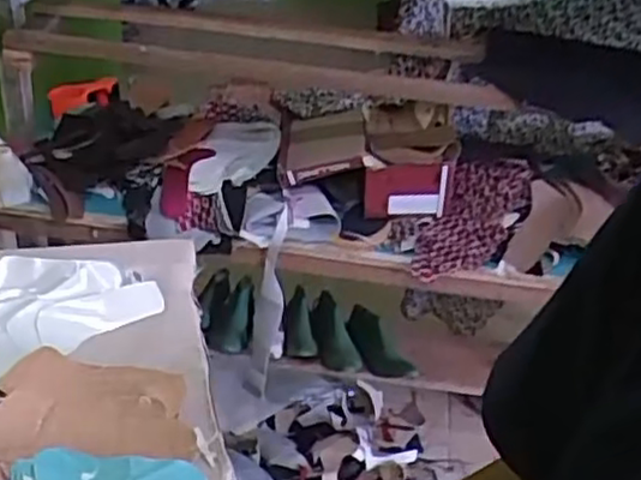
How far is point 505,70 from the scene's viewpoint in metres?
1.512

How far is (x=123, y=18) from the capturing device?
1.418 m

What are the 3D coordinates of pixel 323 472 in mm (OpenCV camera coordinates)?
(8, 510, 1753)

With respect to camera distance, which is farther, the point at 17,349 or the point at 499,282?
the point at 499,282

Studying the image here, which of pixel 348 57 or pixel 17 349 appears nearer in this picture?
pixel 17 349

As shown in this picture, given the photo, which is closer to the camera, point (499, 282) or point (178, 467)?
point (178, 467)

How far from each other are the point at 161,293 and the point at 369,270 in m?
0.455

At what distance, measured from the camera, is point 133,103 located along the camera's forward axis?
1.553 m

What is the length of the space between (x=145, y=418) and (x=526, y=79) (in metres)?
0.968

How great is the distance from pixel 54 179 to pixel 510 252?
77.8cm

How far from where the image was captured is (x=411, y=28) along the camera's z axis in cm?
145.8

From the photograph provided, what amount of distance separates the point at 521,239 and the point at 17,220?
2.806 feet

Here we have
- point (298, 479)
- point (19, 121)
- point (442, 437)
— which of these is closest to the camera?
point (19, 121)

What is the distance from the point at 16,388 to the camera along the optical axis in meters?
0.816

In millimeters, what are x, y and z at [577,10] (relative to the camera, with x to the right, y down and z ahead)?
(424, -380, 1490)

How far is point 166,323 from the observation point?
1.012m

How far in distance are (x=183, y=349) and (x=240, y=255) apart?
409 mm

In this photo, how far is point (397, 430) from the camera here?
6.246ft

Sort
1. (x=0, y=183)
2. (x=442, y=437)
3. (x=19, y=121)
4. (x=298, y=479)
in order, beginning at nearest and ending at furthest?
(x=0, y=183) → (x=19, y=121) → (x=298, y=479) → (x=442, y=437)

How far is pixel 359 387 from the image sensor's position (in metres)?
1.984

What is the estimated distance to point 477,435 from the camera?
1948 mm

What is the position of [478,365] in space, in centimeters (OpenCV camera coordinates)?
(35.9, 29.2, 191.2)

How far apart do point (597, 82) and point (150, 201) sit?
78.3cm
